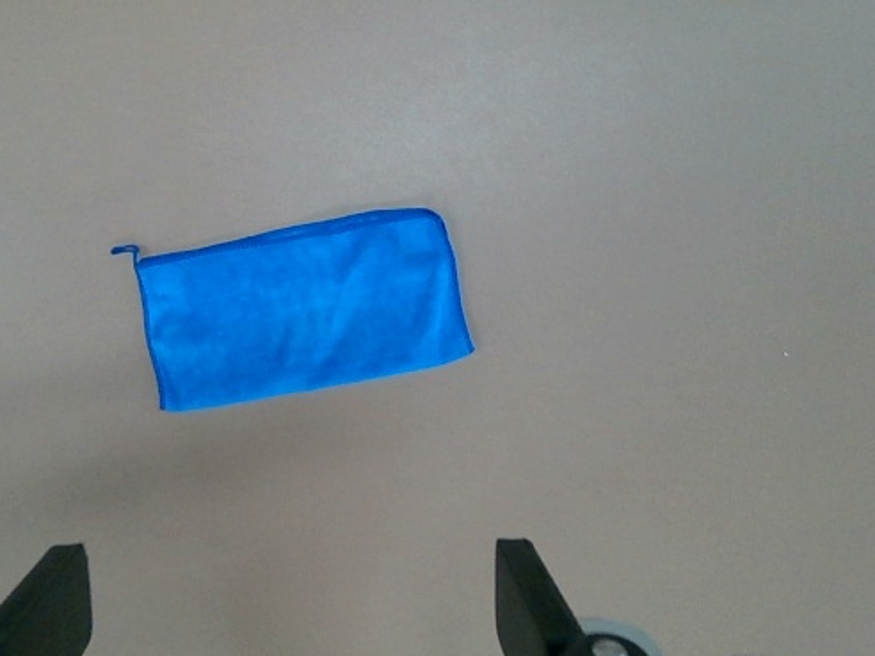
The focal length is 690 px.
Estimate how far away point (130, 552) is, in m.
0.669
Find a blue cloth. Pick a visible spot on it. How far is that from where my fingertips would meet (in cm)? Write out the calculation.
Where the fingertips would meet: at (293, 553), depth ≈ 16.4 cm
Blue cloth: at (305, 308), depth ≈ 63.7 cm
Forward = object depth - fingertip depth = 63.7 - 16.4 = 47.3 cm
Right of the fingertips ≈ -2.0 cm
Down from the fingertips ≈ -5.5 cm
Straight-line distance = √(forward² + right² + down²) = √(47.3² + (-2.0)² + (-5.5)²) = 47.7 cm
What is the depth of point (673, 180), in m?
0.620
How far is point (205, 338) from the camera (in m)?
0.642
